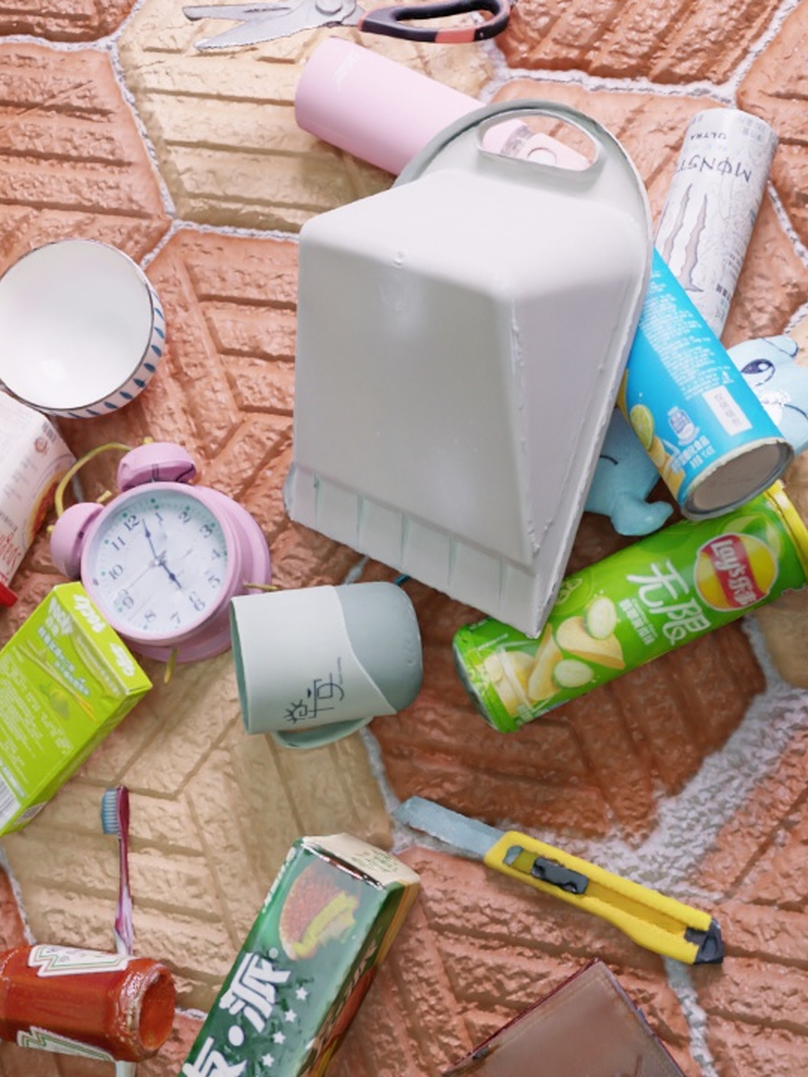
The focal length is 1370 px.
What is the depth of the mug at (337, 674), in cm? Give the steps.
Edges: (234, 664), (422, 664)
Actual size ≈ 11.5 cm
Apparent size = 422 - 234 = 188 px
Distance from the camera = focal length × actual size / apparent size = 1370 × 11.5 / 188 = 83.8 cm
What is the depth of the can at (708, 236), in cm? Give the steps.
Edges: (756, 116), (698, 311)
Actual size ≈ 12.8 cm
Apparent size = √((756 - 698)² + (311 - 116)²) = 203 px
Distance from the camera = focal length × actual size / apparent size = 1370 × 12.8 / 203 = 86.4 cm
